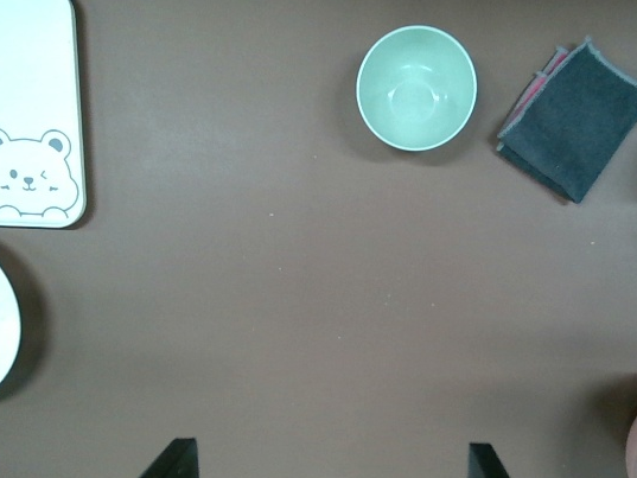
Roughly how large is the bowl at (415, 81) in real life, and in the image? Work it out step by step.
True size ~ 12.0 cm
Opposite edges: (416, 25), (416, 151)
Size in the image = 151 - 25 = 126 px
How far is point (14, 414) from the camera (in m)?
0.58
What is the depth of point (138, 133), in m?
0.52
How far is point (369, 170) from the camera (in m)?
0.52
